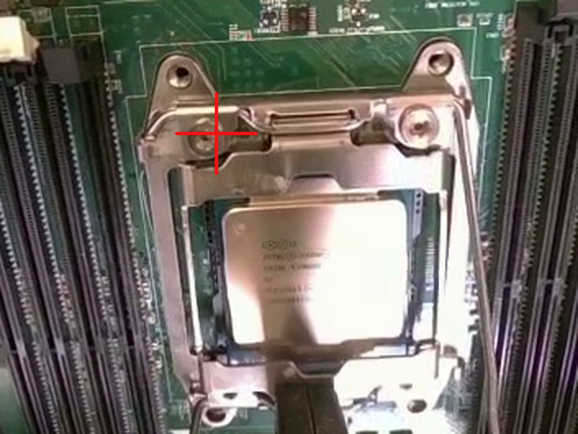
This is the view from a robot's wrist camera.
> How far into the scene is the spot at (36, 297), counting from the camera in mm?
159 mm.
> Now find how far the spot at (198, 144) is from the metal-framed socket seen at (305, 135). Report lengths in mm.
23 mm.
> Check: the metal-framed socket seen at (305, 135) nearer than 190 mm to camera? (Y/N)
Y.
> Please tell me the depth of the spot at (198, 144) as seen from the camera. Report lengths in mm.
141 mm.
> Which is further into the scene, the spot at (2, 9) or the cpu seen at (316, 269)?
The cpu seen at (316, 269).
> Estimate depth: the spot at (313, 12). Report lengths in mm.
136 mm.
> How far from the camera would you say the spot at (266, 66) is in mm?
141 mm.
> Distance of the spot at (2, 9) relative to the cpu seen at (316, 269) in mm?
90 mm.
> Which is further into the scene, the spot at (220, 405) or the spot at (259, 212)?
The spot at (220, 405).
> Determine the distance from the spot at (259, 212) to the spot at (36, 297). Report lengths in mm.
62 mm.
